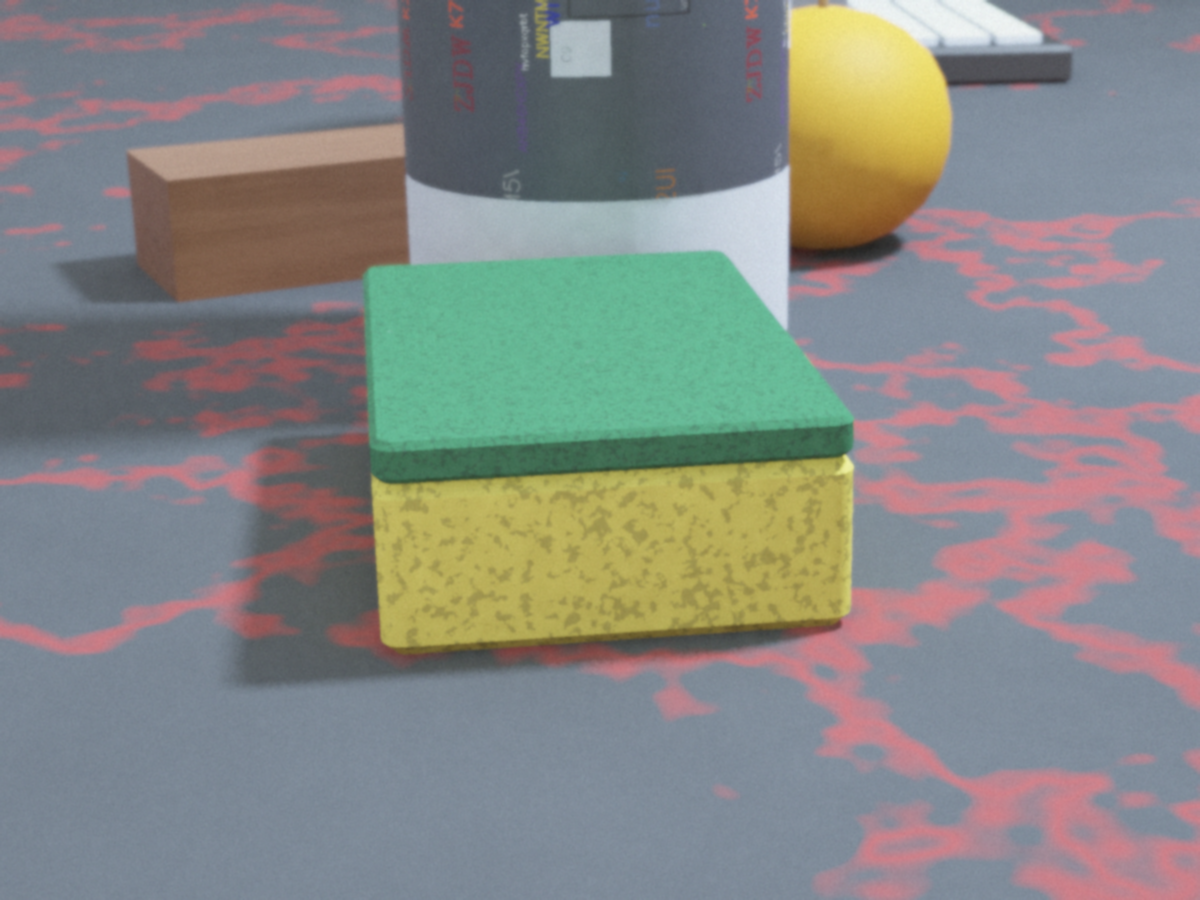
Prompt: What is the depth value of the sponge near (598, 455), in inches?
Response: 10.7 inches

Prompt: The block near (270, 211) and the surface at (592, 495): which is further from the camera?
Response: the block near (270, 211)

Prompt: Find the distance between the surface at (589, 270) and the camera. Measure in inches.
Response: 14.0 inches

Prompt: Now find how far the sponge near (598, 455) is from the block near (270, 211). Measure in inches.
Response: 8.6 inches

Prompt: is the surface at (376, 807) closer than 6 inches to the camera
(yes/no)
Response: no

